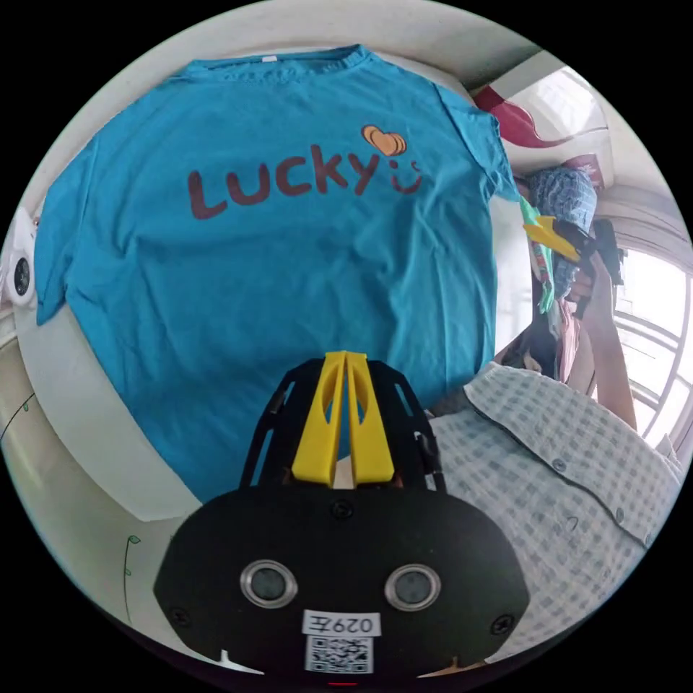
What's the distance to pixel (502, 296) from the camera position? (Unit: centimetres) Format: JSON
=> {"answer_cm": 27.8}
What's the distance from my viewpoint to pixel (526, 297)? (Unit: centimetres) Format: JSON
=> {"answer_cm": 31.4}
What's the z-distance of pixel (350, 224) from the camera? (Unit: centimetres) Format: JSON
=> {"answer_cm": 17.4}
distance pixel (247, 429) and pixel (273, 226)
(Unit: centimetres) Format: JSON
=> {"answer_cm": 20.5}
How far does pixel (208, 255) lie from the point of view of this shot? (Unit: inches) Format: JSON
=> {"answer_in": 5.5}
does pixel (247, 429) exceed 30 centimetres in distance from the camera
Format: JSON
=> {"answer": false}
